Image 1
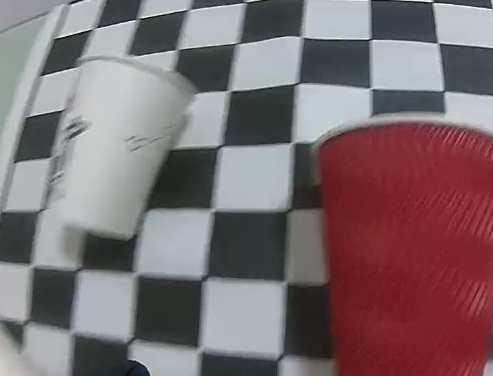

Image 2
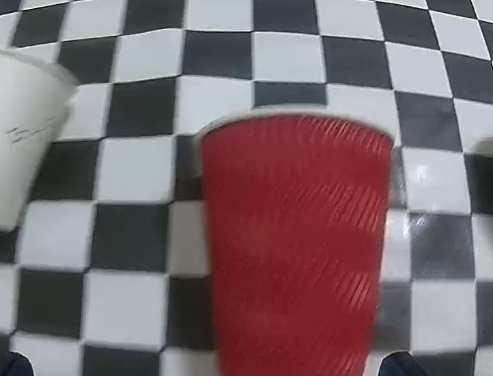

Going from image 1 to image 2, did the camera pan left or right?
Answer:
right
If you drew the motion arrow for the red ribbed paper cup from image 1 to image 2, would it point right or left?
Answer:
left
